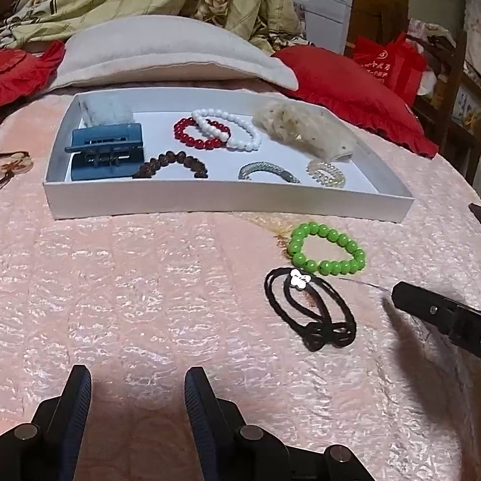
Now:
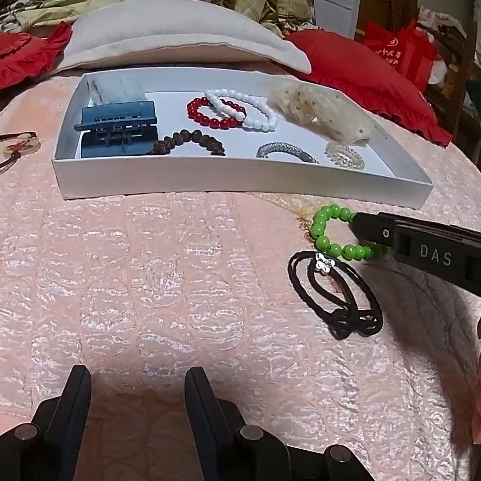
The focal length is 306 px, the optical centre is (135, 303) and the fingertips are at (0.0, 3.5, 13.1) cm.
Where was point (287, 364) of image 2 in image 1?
[261, 374]
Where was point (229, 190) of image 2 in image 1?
[210, 210]
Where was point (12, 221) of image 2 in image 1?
[5, 239]
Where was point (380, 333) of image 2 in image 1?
[353, 344]
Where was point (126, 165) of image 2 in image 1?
[113, 188]
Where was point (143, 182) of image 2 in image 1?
[129, 203]
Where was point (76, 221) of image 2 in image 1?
[65, 240]
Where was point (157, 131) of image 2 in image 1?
[143, 153]
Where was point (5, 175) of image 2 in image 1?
out of view
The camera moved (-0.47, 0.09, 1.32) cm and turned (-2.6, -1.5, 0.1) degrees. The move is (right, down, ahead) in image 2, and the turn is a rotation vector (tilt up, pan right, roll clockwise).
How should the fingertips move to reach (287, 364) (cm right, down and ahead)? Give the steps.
Same point in image 1: (261, 374)
Lens distortion: too large to triangulate
Depth ≈ 13.3 cm
Right of the camera ≈ 7.3 cm
Down from the camera ≈ 2.9 cm
Offset = (right, down, depth) - fingertips = (7.3, 2.9, 13.3) - (0.0, 3.5, 13.1) = (7.3, -0.6, 0.2) cm
Would the fingertips close on that exact spot? no
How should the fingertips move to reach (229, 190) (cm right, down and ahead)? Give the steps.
Same point in image 1: (210, 210)
Lens distortion: too large to triangulate
Depth ≈ 19.7 cm
Right of the camera ≈ 6.5 cm
Down from the camera ≈ -7.9 cm
Offset = (right, down, depth) - fingertips = (6.5, -7.9, 19.7) - (0.0, 3.5, 13.1) = (6.5, -11.4, 6.6) cm
Would the fingertips close on that exact spot? no
